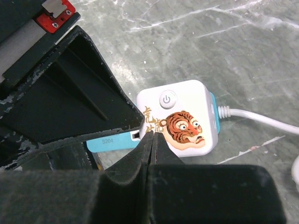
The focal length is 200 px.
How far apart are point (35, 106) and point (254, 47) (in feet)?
0.70

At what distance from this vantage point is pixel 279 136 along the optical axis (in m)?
0.20

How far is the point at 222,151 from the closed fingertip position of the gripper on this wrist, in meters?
0.11

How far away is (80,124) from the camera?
0.391 ft

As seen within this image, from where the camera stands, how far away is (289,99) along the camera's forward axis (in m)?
0.20

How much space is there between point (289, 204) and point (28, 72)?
253 millimetres

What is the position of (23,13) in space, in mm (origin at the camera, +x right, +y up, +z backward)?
(-48, 38, -80)

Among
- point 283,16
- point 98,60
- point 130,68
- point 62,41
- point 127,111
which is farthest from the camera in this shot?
point 130,68

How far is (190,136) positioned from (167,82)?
117 millimetres

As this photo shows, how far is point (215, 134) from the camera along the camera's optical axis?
0.15 meters

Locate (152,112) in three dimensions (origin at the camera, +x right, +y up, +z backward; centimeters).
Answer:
(0.3, -0.1, -15.8)

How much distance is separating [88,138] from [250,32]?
200mm

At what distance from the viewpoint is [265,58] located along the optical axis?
20.8 centimetres

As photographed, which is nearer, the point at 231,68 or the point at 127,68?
the point at 231,68

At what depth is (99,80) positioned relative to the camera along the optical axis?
130mm

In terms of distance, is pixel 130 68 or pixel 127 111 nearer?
pixel 127 111

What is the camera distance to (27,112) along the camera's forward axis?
0.10 metres

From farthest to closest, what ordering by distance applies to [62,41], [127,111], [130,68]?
[130,68]
[127,111]
[62,41]

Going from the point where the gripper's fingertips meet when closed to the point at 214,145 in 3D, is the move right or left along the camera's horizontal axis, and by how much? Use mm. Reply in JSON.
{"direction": "right", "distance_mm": 44}

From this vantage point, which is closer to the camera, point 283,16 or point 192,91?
point 192,91

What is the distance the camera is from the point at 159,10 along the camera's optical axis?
0.25 meters

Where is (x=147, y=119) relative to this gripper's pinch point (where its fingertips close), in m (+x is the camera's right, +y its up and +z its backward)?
(-0.005, 0.012, -0.009)

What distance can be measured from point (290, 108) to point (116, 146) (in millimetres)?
194

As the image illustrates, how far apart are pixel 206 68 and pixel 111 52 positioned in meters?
0.13

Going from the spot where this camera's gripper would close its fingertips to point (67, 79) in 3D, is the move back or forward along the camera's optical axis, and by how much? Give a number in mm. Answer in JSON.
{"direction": "back", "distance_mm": 40}

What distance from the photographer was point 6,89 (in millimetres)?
80

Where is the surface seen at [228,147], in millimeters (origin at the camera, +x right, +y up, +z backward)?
(89, -40, -222)
